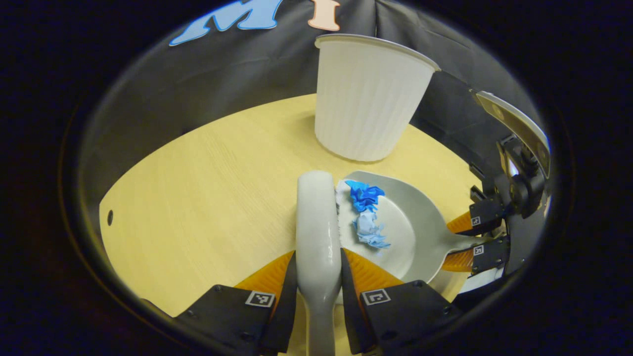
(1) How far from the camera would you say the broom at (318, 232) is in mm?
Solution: 117 millimetres
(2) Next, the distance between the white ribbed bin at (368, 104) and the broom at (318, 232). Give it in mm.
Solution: 191 millimetres
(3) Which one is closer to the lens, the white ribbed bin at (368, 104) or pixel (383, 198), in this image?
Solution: The white ribbed bin at (368, 104)
